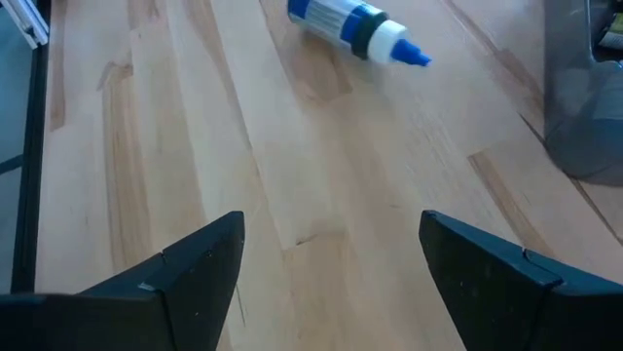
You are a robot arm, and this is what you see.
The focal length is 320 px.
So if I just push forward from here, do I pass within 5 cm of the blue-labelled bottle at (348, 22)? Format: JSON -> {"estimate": false}
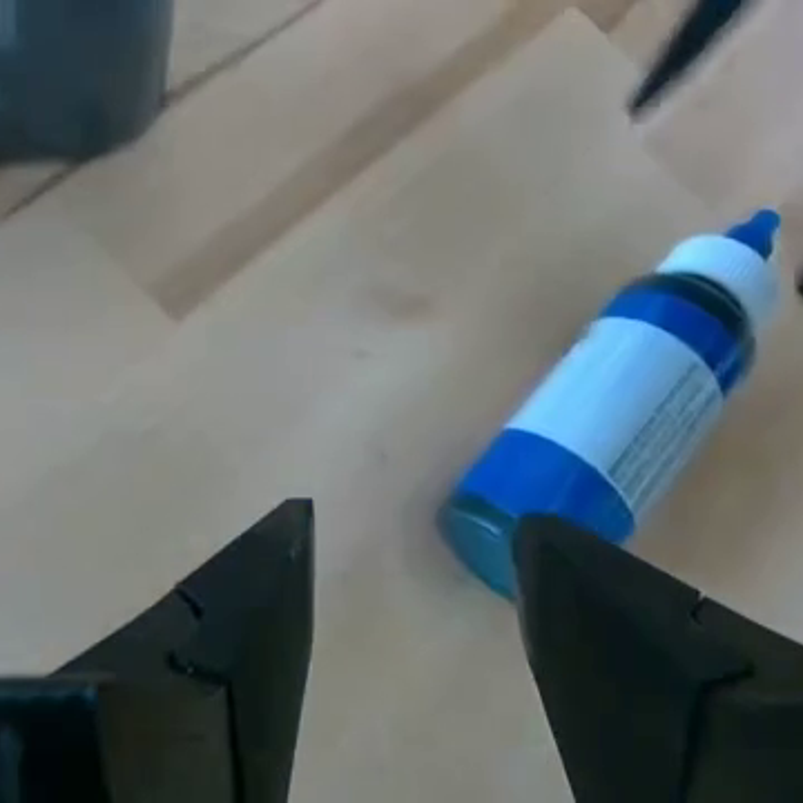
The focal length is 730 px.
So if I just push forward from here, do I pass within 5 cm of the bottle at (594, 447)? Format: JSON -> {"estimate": true}
